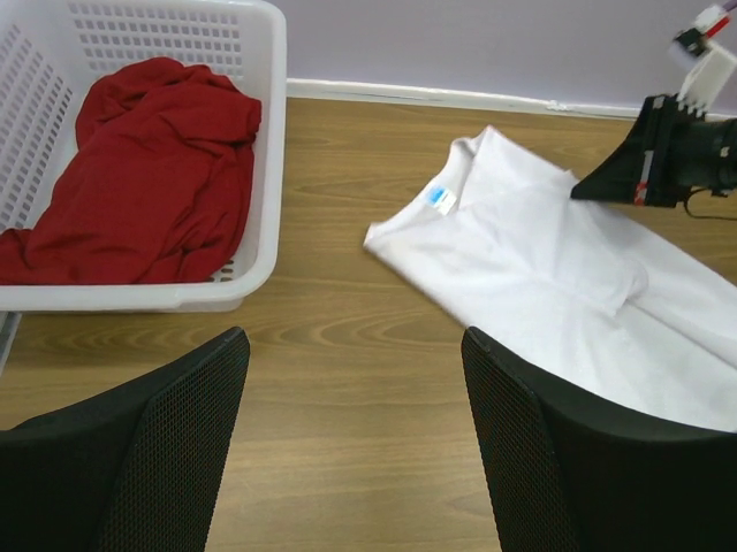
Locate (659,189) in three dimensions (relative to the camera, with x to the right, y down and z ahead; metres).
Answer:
(0.266, -0.085, 0.412)

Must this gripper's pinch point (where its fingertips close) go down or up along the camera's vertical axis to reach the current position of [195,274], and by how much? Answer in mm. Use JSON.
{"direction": "up", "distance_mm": 25}

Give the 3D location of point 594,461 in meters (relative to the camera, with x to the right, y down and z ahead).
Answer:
(0.031, 0.025, 0.062)

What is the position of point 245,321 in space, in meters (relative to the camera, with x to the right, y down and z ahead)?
(-0.112, 0.036, 0.404)

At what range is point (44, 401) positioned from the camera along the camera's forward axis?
1.150 ft

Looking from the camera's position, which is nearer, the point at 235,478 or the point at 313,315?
the point at 235,478

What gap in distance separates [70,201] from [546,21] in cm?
53.4

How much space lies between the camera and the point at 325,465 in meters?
0.354

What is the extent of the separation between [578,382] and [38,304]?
42.4cm

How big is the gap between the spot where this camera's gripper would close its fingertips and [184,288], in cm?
19.1

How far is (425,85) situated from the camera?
1.932 feet

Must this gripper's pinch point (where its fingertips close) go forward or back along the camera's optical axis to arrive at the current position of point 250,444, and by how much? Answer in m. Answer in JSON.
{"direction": "forward", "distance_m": 0.205}

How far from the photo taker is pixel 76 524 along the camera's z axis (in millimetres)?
66

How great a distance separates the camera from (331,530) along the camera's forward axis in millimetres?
332

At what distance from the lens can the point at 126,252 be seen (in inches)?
14.84

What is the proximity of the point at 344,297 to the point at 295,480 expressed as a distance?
164mm

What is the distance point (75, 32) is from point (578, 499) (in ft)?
1.940

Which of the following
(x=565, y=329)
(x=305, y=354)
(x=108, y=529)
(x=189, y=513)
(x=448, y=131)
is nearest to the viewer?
(x=108, y=529)

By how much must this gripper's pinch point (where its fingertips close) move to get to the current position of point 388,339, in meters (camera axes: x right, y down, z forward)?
(0.022, 0.034, 0.262)

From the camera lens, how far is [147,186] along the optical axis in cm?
40.7

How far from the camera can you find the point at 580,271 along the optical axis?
47.1 cm

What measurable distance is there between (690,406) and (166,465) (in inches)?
18.44

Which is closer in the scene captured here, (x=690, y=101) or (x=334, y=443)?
(x=334, y=443)

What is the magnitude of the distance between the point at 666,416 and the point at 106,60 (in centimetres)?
66.6

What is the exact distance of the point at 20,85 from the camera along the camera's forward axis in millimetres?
415

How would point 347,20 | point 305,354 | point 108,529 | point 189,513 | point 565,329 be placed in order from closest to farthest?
point 108,529
point 189,513
point 305,354
point 565,329
point 347,20

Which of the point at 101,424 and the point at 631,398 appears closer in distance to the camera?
the point at 101,424
